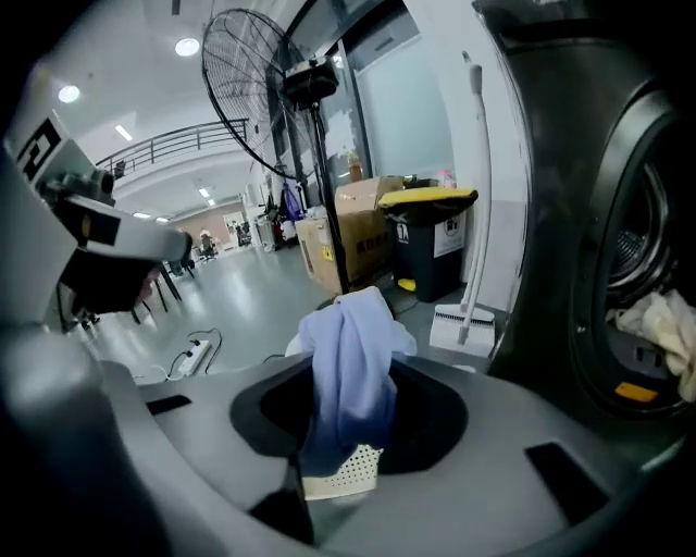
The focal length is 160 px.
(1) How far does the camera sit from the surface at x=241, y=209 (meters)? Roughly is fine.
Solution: About 4.76 m.
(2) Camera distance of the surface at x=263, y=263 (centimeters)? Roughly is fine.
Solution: About 217 cm.
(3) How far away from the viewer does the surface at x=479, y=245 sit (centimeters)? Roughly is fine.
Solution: About 42 cm.
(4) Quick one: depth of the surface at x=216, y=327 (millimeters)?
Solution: About 857 mm.
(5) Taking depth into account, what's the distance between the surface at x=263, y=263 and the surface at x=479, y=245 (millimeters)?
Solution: About 2396 mm.
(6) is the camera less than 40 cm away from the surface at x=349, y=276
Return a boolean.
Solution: False
